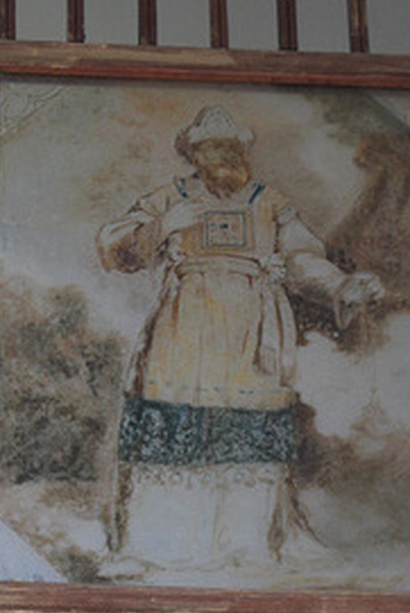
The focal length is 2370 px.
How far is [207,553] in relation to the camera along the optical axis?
6108 mm

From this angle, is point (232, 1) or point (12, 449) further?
point (232, 1)

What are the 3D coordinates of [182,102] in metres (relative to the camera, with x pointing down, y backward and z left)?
(-0.58, -6.76, 0.06)

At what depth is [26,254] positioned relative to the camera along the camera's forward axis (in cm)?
646

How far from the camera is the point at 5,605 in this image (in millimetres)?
5848

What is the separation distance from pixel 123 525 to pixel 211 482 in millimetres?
268

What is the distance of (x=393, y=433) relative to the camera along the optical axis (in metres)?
6.30

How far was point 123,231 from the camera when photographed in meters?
6.54

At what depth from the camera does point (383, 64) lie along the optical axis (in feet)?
22.2

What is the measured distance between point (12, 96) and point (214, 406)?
109 centimetres

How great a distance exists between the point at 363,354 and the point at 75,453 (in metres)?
0.84

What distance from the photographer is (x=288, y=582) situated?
239 inches

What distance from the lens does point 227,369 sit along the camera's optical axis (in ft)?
20.9

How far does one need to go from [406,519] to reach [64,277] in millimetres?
1143

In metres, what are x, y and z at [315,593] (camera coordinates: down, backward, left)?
(0.73, -5.99, -0.28)

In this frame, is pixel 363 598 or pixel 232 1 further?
pixel 232 1

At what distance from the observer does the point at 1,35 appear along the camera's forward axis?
6.71m

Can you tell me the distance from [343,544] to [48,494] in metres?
0.78

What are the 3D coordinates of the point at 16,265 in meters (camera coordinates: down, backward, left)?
(-0.11, -6.44, 0.51)

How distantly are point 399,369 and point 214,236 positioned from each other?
25.4 inches

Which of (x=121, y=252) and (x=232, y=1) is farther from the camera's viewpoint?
(x=232, y=1)
